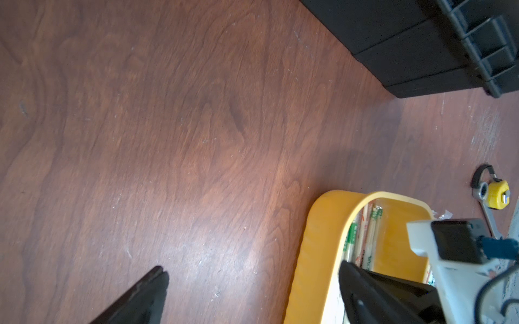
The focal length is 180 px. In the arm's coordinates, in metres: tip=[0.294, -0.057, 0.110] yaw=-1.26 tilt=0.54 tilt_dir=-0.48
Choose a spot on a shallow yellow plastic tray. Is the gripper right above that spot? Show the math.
Shallow yellow plastic tray: at (336, 207)
Spot straight below the gripper: (218, 208)
Gap right in the image ≈ 0.123 m
Gap up in the image ≈ -0.005 m
Image right, in the arm's axes = (cos(yaw), sin(yaw)) = (cos(-1.26), sin(-1.26)) = (0.306, -0.952)
Image up, in the arm's axes = (-sin(yaw), cos(yaw)) = (0.952, 0.306)
Move = gap right · image right + gap up · image up = 0.123 · (0.306, -0.952) + (-0.005) · (0.952, 0.306) = (0.033, -0.119) m
New position = tip + move = (0.294, -0.057) + (0.033, -0.119) = (0.327, -0.176) m
Distance to move = √(0.033² + (-0.119)²) = 0.123 m
Lined up (within 0.02 m)? 0.123 ≥ 0.02, so no
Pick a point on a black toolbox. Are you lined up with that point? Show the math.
Black toolbox: at (431, 46)
Spot straight below the gripper: (218, 208)
Gap right in the image ≈ 0.187 m
Gap up in the image ≈ 0.145 m
Image right, in the arm's axes = (cos(yaw), sin(yaw)) = (cos(-1.26), sin(-1.26)) = (0.306, -0.952)
Image up, in the arm's axes = (-sin(yaw), cos(yaw)) = (0.952, 0.306)
Move = gap right · image right + gap up · image up = 0.187 · (0.306, -0.952) + 0.145 · (0.952, 0.306) = (0.195, -0.134) m
New position = tip + move = (0.294, -0.057) + (0.195, -0.134) = (0.489, -0.191) m
Distance to move = √(0.195² + (-0.134)²) = 0.237 m
Lined up (within 0.02 m)? 0.237 ≥ 0.02, so no
